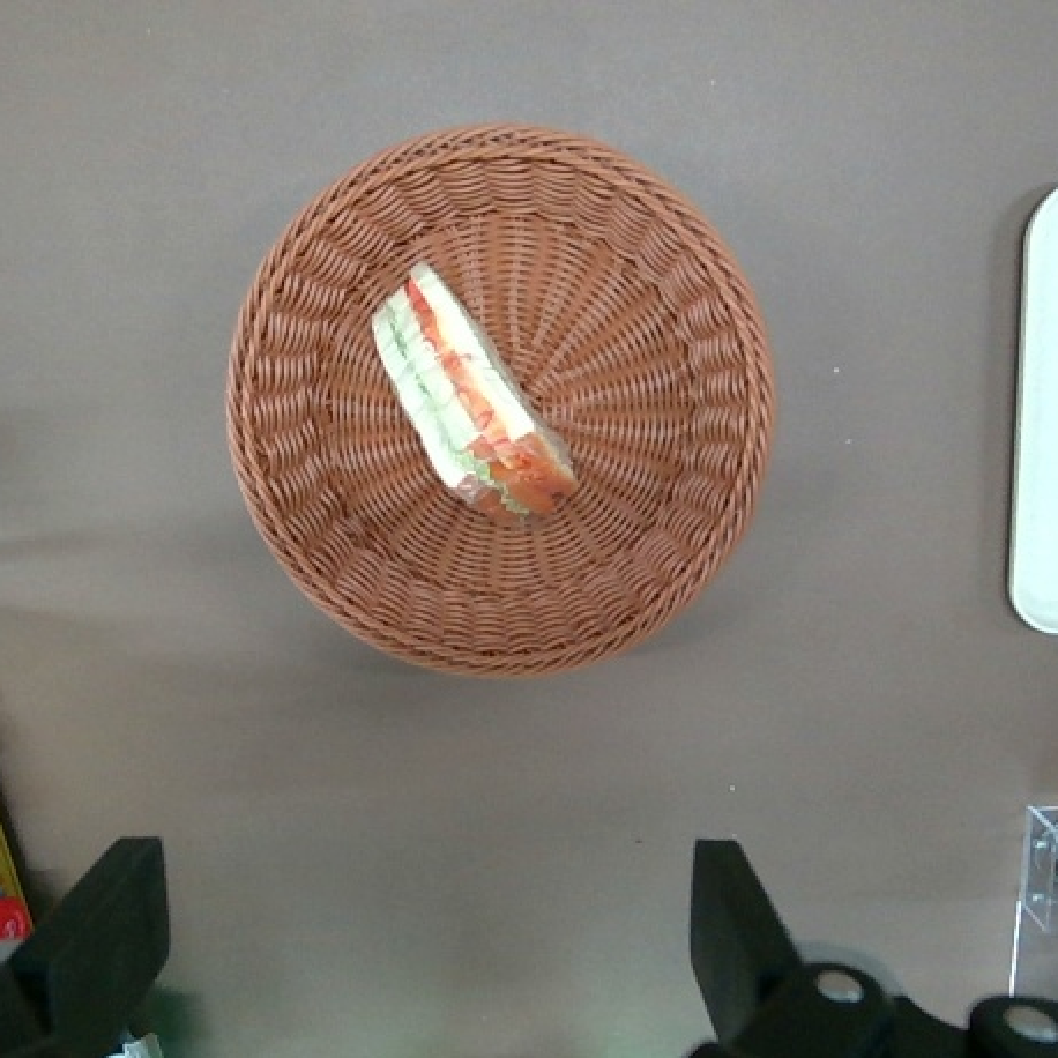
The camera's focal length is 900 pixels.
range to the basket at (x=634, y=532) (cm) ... 53
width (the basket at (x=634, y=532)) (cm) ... 29
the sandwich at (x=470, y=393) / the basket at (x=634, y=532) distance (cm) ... 16
